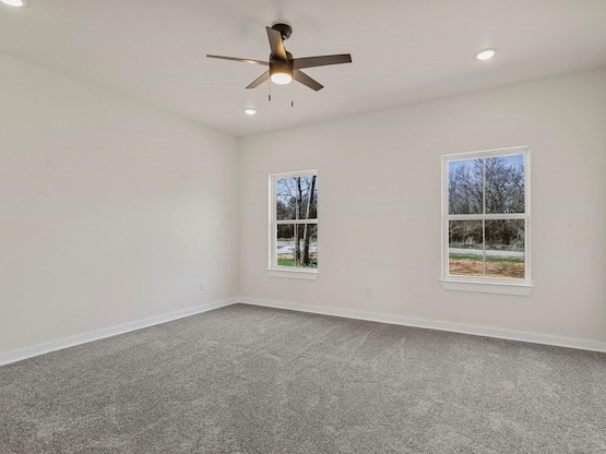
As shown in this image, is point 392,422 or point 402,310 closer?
point 392,422

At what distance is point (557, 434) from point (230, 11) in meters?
3.39

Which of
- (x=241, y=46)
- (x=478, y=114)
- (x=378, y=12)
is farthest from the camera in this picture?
(x=478, y=114)

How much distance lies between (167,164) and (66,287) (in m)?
1.86

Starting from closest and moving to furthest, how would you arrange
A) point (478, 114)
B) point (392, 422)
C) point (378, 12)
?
point (392, 422)
point (378, 12)
point (478, 114)

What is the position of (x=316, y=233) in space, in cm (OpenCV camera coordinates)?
(20, 9, 484)

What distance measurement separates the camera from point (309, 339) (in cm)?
348

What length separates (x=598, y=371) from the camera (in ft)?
8.47

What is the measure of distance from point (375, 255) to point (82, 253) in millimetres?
3327

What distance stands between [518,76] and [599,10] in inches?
39.5

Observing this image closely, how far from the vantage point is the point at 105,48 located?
2863 mm

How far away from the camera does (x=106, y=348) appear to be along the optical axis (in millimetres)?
3267

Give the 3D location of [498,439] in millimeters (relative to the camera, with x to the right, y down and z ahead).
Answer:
(1078, 1169, 1770)

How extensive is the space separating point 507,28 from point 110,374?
4.14 metres

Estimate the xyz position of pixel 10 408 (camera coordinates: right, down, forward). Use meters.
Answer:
(-1.88, 1.17, 2.16)

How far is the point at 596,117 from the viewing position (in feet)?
10.1

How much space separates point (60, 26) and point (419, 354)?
13.3 feet

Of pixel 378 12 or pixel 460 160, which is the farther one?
pixel 460 160

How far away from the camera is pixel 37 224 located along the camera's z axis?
3.15 metres

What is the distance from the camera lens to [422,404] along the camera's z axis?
7.03 ft

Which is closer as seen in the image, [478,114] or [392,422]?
[392,422]

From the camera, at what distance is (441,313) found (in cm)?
379

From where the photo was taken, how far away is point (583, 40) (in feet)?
8.64
